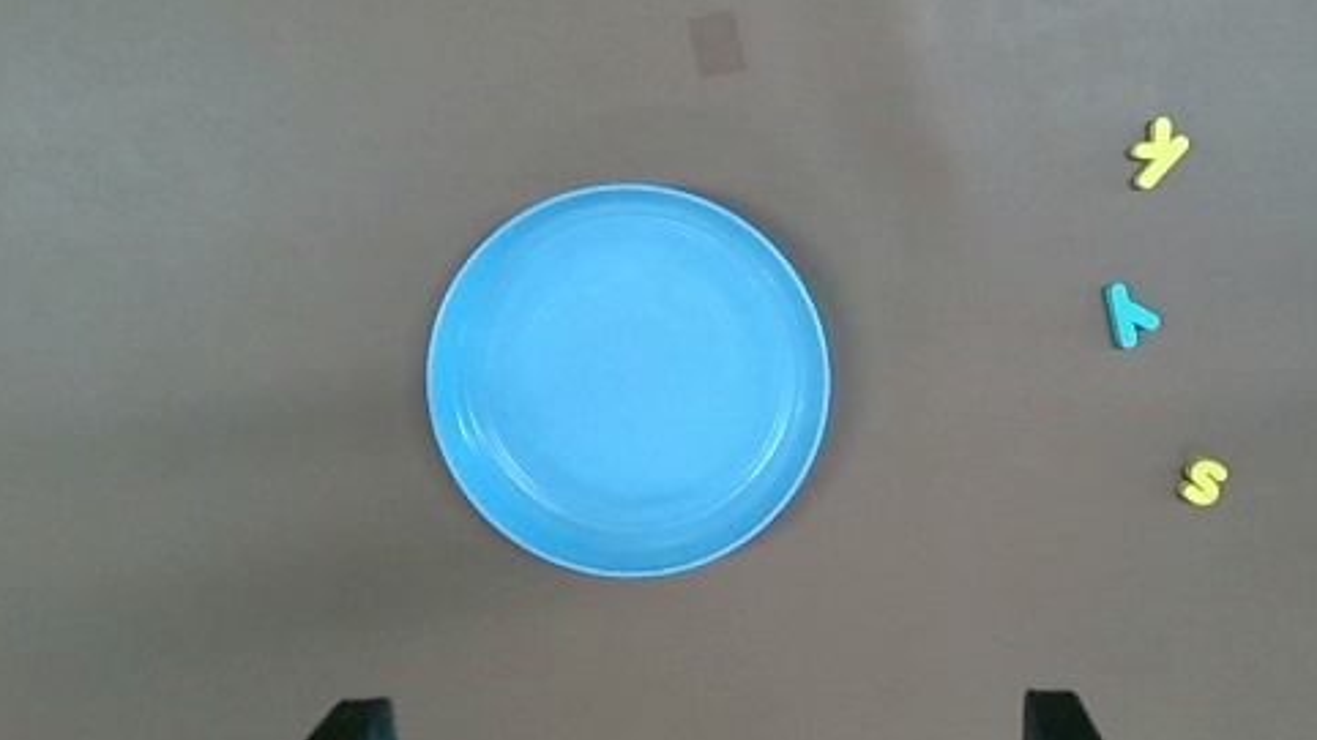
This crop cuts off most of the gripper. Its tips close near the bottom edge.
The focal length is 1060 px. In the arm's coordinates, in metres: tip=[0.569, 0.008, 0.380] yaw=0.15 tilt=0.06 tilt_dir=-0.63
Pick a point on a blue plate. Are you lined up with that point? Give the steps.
Blue plate: pixel (627, 378)
Going straight down, the gripper lands at: (731, 341)
Offset right in the image ≈ -0.054 m
Offset up in the image ≈ -0.017 m
Image right, in the arm's axes = (cos(yaw), sin(yaw)) = (cos(0.15), sin(0.15)) = (0.989, 0.149)
Image up, in the arm's axes = (-sin(yaw), cos(yaw)) = (-0.149, 0.989)
Move = offset right * image right + offset up * image up = -0.054 * (0.989, 0.149) + (-0.017) * (-0.149, 0.989) = (-0.051, -0.025) m
New position = tip + move = (0.569, 0.008) + (-0.051, -0.025) = (0.518, -0.017) m
Length of the move = sqrt((-0.051)^2 + (-0.025)^2) = 0.057 m
Lined up (within 0.02 m)? 0.057 >= 0.02, so no
